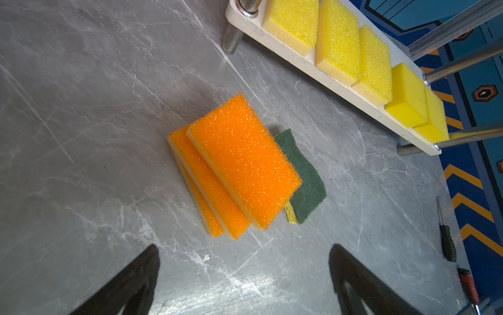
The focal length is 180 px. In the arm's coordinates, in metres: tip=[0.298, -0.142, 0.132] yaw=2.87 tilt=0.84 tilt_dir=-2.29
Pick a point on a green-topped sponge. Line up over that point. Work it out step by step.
Green-topped sponge: at (310, 195)
Where the gripper would land: (196, 231)
Gap right in the image ≈ 0.150 m
Gap up in the image ≈ 0.040 m
Image right, in the arm's axes = (cos(yaw), sin(yaw)) = (cos(2.87), sin(2.87)) = (-0.963, 0.268)
Image up, in the arm's axes = (-sin(yaw), cos(yaw)) = (-0.268, -0.963)
Move = gap right × image right + gap up × image up = 0.150 × (-0.963, 0.268) + 0.040 × (-0.268, -0.963) = (-0.155, 0.002) m
Target = tip + move = (0.298, -0.142) + (-0.155, 0.002) = (0.143, -0.140) m
Distance to move = √((-0.155)² + 0.002²) = 0.155 m
Already lined up (within 0.02 m)? 0.155 ≥ 0.02, so no
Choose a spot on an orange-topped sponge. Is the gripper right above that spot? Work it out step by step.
Orange-topped sponge: at (231, 138)
Where the gripper would land: (196, 231)
Gap right in the image ≈ 0.013 m
Gap up in the image ≈ 0.084 m
Image right, in the arm's axes = (cos(yaw), sin(yaw)) = (cos(2.87), sin(2.87)) = (-0.963, 0.268)
Image up, in the arm's axes = (-sin(yaw), cos(yaw)) = (-0.268, -0.963)
Move = gap right × image right + gap up × image up = 0.013 × (-0.963, 0.268) + 0.084 × (-0.268, -0.963) = (-0.035, -0.077) m
Target = tip + move = (0.298, -0.142) + (-0.035, -0.077) = (0.263, -0.219) m
Distance to move = √((-0.035)² + (-0.077)²) = 0.085 m
Lined up (within 0.02 m)? 0.085 ≥ 0.02, so no
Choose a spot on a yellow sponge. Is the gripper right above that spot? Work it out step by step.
Yellow sponge: at (290, 17)
Where the gripper would land: (196, 231)
Gap right in the image ≈ 0.078 m
Gap up in the image ≈ 0.231 m
Image right, in the arm's axes = (cos(yaw), sin(yaw)) = (cos(2.87), sin(2.87)) = (-0.963, 0.268)
Image up, in the arm's axes = (-sin(yaw), cos(yaw)) = (-0.268, -0.963)
Move = gap right × image right + gap up × image up = 0.078 × (-0.963, 0.268) + 0.231 × (-0.268, -0.963) = (-0.137, -0.202) m
Target = tip + move = (0.298, -0.142) + (-0.137, -0.202) = (0.161, -0.344) m
Distance to move = √((-0.137)² + (-0.202)²) = 0.244 m
Lined up (within 0.02 m)? 0.244 ≥ 0.02, so no
